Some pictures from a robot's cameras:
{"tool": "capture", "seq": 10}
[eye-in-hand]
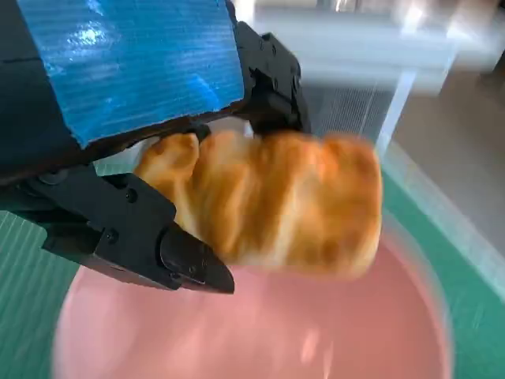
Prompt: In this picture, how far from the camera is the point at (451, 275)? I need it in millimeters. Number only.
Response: 263

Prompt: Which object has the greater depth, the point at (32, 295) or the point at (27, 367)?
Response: point at (32, 295)

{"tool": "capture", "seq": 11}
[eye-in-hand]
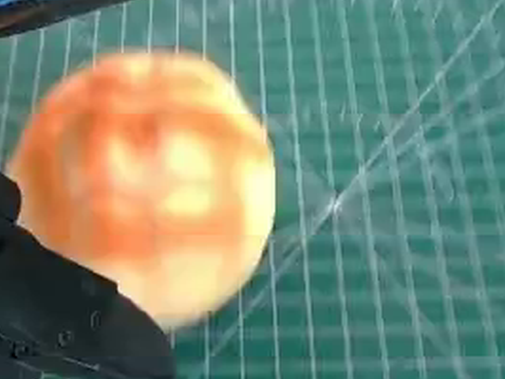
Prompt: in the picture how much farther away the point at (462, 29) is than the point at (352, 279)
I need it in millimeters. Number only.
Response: 42

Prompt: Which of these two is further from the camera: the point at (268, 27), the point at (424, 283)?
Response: point at (268, 27)

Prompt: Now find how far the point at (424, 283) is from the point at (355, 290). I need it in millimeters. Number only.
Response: 19

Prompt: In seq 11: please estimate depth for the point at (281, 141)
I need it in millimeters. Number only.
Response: 233

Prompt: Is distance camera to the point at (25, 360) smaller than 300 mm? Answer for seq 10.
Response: Yes.

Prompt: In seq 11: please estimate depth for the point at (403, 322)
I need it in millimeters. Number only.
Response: 207

